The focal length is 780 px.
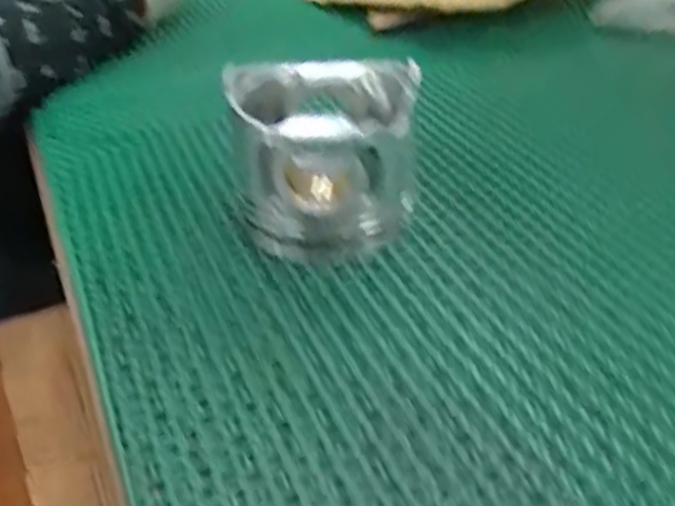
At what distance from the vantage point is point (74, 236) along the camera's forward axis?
51.0 centimetres

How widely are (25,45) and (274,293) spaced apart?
14.28 inches

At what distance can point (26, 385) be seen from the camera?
0.836 metres

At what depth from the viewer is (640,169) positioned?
754 millimetres

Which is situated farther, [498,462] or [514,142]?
[514,142]

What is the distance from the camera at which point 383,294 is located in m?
0.444

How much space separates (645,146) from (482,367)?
450 millimetres

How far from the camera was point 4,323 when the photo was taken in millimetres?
807

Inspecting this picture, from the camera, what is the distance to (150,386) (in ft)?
1.290

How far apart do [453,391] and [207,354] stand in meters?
0.129

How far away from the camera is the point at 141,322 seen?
0.437 m

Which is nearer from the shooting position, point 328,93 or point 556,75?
point 328,93

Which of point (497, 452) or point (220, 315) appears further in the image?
point (220, 315)

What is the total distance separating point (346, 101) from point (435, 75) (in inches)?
11.15

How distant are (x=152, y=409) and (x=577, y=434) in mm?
200

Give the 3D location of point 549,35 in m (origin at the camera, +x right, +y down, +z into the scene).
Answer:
(0.201, -0.207, 0.750)

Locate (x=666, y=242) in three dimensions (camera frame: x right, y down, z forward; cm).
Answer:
(31.1, -1.0, 75.0)

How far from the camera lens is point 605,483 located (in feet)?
1.097

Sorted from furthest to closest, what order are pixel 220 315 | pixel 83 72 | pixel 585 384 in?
pixel 83 72
pixel 220 315
pixel 585 384

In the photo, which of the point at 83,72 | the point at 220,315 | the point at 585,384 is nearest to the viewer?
the point at 585,384

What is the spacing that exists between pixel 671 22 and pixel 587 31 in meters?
0.077

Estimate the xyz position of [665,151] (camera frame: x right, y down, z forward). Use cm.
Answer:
(30.9, -9.6, 74.9)

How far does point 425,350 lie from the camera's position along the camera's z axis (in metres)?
0.404
